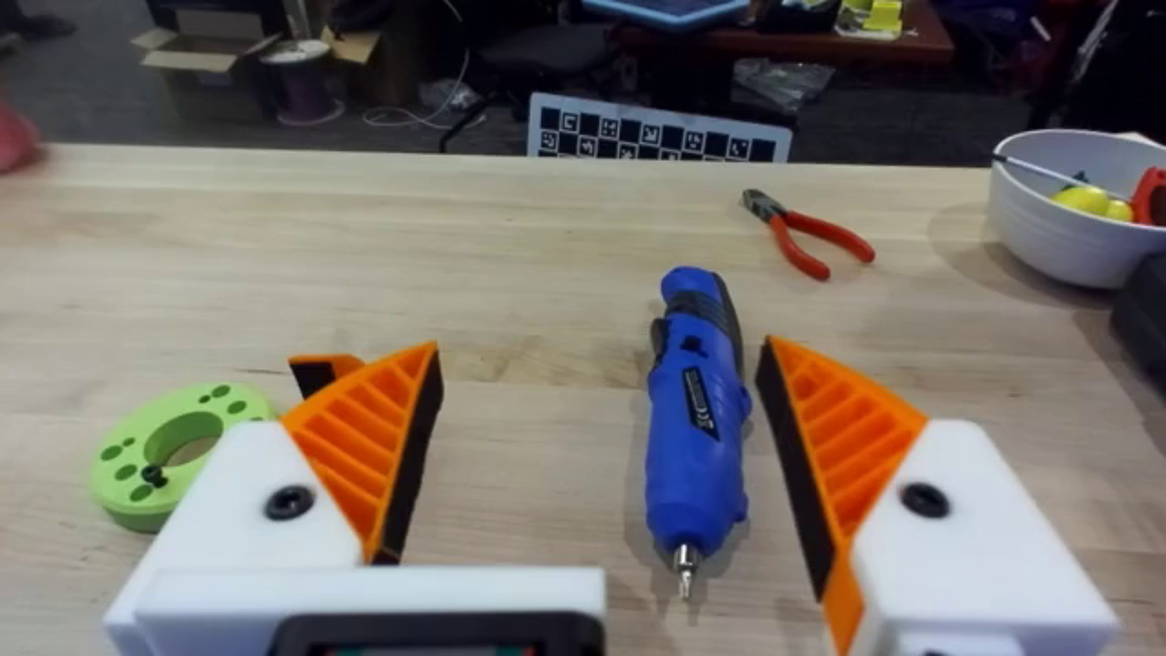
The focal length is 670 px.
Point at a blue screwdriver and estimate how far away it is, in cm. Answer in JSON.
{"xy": [695, 491], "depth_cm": 29.4}
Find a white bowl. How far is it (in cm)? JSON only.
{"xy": [1079, 246], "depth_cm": 44.7}
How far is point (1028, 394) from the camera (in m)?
0.40
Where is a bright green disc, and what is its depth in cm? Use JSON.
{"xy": [172, 429], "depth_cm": 36.2}
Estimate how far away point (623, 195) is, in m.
0.59
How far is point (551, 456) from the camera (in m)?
0.36
